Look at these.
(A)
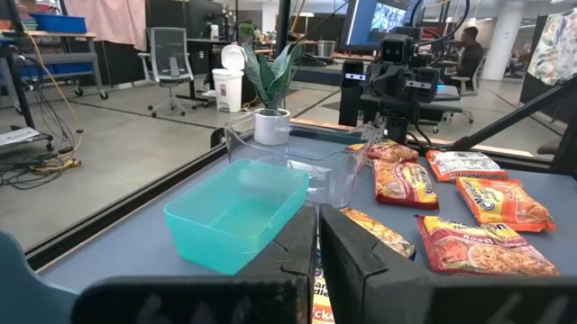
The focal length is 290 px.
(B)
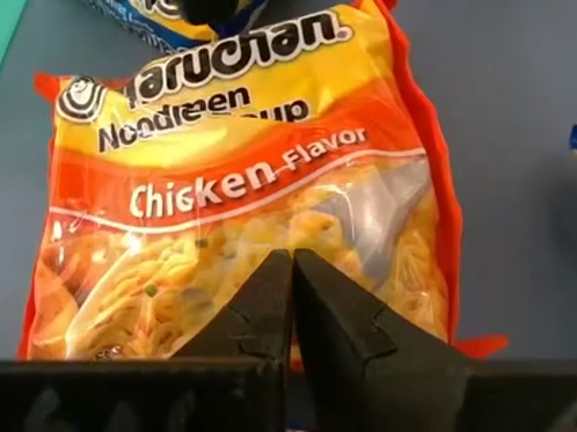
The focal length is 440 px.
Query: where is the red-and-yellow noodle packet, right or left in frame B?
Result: left
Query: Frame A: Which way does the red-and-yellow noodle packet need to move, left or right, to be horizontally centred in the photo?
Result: left
